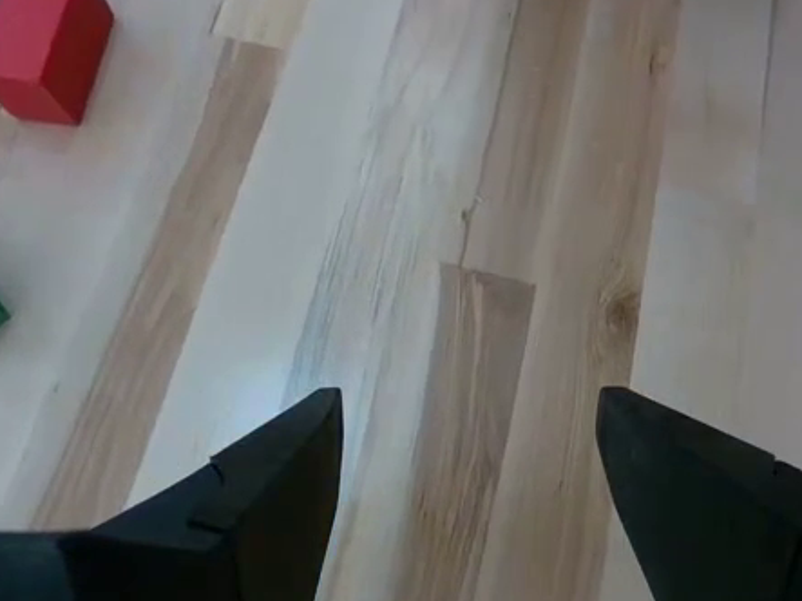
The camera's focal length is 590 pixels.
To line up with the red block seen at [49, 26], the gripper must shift left.
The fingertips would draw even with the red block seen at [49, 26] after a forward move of 16cm.
